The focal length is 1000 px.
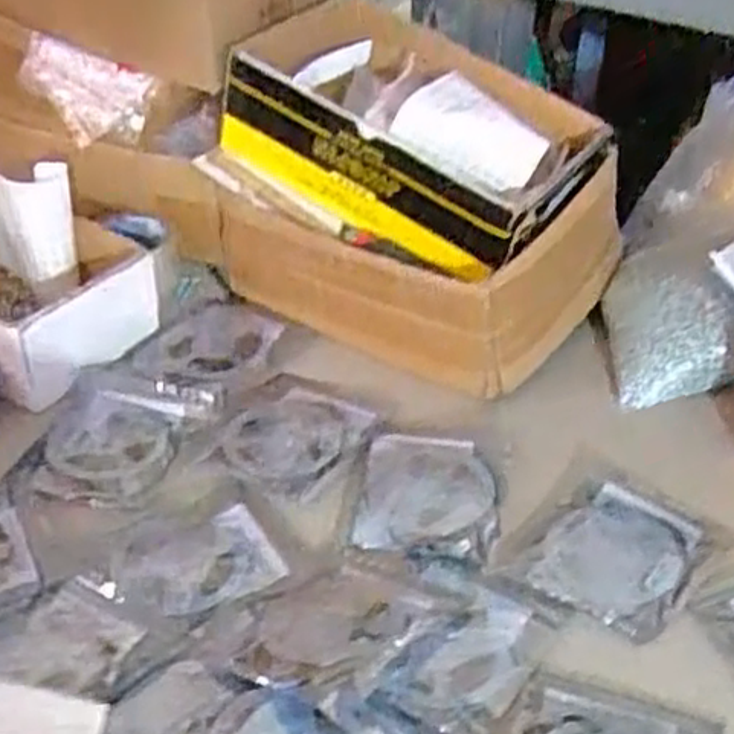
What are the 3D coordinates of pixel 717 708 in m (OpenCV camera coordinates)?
(0.230, 0.224, 0.635)

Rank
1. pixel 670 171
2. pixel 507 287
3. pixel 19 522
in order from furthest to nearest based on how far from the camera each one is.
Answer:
pixel 670 171
pixel 507 287
pixel 19 522

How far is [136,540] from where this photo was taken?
74.5 cm

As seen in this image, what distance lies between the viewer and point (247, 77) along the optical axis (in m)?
0.92

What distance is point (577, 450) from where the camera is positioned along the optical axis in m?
0.87

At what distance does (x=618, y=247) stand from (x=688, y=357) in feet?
0.54

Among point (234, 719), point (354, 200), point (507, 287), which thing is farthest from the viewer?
point (354, 200)

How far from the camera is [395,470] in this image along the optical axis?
0.81 m

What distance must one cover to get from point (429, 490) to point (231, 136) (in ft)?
1.31

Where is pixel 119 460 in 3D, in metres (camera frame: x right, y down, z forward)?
(-0.201, 0.077, 0.811)

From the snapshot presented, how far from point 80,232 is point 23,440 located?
234 mm

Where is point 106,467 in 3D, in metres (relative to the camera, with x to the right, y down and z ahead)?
(-0.211, 0.082, 0.805)

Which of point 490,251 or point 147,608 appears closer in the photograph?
point 147,608

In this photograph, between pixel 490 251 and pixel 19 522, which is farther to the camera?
pixel 490 251

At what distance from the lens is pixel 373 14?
3.306 feet

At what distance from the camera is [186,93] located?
99.4 centimetres

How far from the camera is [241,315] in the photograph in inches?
39.10

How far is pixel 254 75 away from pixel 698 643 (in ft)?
1.98

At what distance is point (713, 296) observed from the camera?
0.90m

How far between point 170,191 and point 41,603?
1.542 ft

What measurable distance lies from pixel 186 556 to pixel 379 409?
0.744 feet

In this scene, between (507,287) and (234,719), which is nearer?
(234,719)

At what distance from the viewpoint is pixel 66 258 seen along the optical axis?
3.222 ft
